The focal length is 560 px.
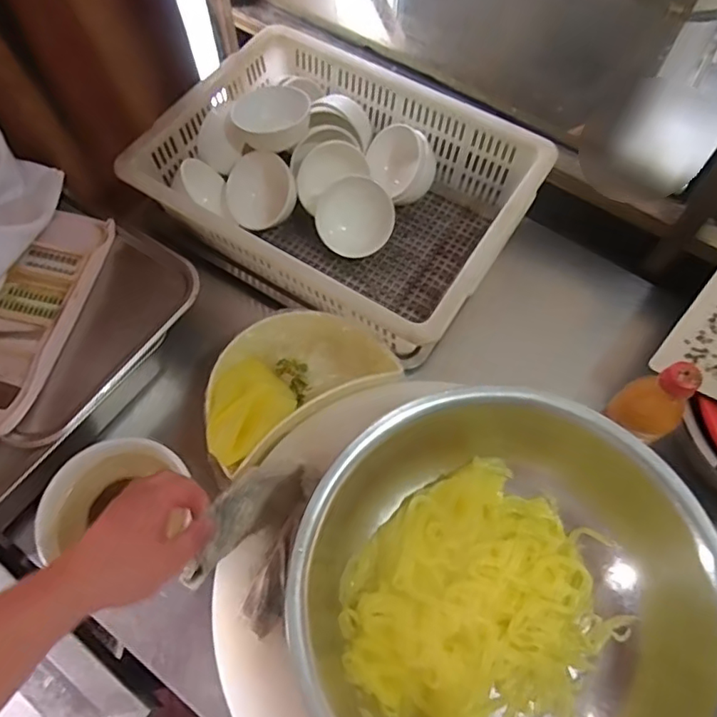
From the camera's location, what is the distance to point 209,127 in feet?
2.78

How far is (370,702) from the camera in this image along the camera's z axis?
529 mm

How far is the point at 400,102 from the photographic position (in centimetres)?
86.2

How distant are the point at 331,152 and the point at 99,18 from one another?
0.45 m

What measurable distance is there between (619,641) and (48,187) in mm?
885

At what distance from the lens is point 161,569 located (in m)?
0.47

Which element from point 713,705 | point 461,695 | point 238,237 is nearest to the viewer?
point 713,705

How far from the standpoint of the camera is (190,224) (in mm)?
831

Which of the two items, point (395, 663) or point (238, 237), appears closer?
point (395, 663)

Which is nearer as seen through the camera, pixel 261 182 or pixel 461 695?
pixel 461 695

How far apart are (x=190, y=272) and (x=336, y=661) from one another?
0.48 m

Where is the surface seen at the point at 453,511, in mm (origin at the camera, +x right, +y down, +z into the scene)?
(102, 164, 604)

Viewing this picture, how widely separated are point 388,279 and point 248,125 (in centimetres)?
29.7

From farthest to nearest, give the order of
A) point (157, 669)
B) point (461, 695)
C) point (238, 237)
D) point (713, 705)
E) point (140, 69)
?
point (140, 69) > point (238, 237) > point (157, 669) > point (461, 695) > point (713, 705)

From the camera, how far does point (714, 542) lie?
50.6cm

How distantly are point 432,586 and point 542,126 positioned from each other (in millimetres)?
689

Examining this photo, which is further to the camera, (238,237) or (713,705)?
(238,237)

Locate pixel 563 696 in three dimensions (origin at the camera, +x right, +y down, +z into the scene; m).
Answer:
(0.202, 0.334, 0.557)

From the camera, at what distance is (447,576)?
0.56 meters

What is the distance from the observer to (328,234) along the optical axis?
84.1 cm

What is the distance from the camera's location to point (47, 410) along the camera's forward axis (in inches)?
26.14

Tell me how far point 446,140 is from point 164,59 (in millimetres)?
515

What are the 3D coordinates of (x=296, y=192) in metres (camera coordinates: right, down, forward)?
(-0.093, -0.248, 0.841)
